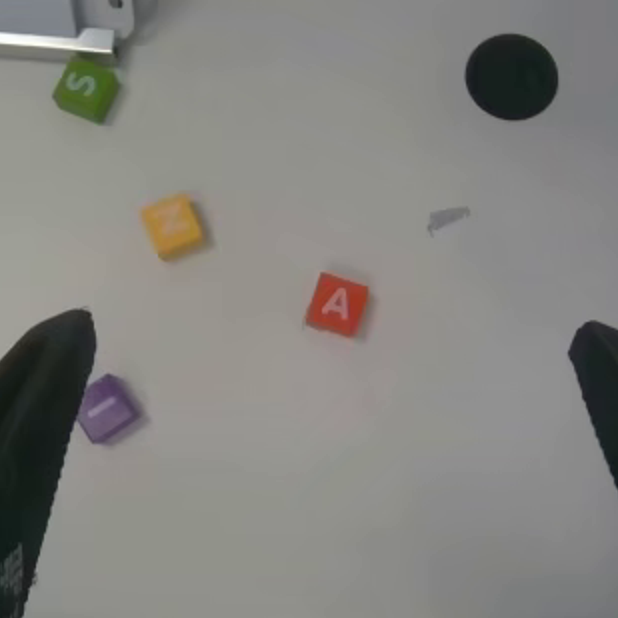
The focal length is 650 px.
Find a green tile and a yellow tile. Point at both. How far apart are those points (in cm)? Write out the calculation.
Green tile: pixel (89, 85), depth ≈ 39.0 cm
Yellow tile: pixel (173, 225), depth ≈ 38.1 cm
Gap across the image ≈ 10.2 cm
Depth gap = 39.0 - 38.1 = 0.9 cm
Total distance = sqrt(gap across the image^2 + depth gap^2) = sqrt(10.2^2 + 0.9^2) = 10.2 cm
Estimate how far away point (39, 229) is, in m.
0.40
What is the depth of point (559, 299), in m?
0.39
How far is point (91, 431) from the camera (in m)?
0.37
